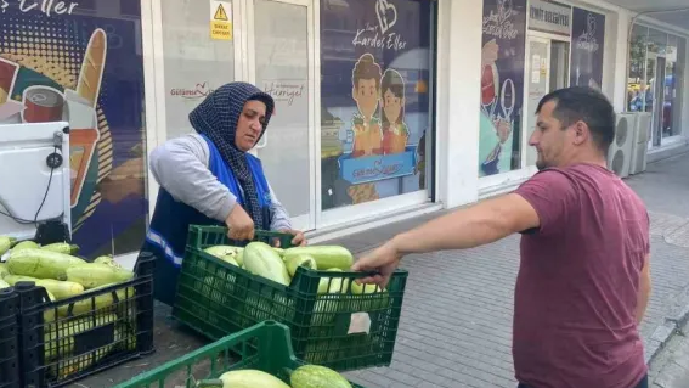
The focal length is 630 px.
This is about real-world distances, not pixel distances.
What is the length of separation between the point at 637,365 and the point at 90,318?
1.91 meters

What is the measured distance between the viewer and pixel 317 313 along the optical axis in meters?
2.02

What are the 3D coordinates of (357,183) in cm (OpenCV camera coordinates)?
(16, -13, 769)

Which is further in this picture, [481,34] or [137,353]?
[481,34]

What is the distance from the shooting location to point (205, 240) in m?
2.59

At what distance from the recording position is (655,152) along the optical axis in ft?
58.1

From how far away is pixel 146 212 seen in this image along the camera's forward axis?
5.28 meters

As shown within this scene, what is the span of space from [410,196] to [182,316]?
6184 mm

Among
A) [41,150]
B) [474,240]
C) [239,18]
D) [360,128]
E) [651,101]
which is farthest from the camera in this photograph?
[651,101]

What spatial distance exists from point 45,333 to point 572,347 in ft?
5.69

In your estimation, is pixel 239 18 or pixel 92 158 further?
pixel 239 18

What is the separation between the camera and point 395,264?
190 cm

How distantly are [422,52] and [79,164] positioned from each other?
505cm

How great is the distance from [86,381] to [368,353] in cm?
98

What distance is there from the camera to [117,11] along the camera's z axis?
4.85m

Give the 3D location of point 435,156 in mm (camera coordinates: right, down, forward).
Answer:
(1255, -519, 8694)

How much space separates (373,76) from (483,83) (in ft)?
8.72

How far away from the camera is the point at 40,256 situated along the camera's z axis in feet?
7.72

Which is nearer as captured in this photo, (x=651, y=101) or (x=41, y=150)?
(x=41, y=150)

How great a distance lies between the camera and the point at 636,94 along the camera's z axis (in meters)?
16.0

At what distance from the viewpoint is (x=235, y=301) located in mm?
2300

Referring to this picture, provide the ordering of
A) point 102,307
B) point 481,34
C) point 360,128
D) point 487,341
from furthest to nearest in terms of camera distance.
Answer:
point 481,34 → point 360,128 → point 487,341 → point 102,307

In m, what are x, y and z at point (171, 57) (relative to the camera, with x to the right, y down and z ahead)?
(-1.46, -1.15, 5.34)
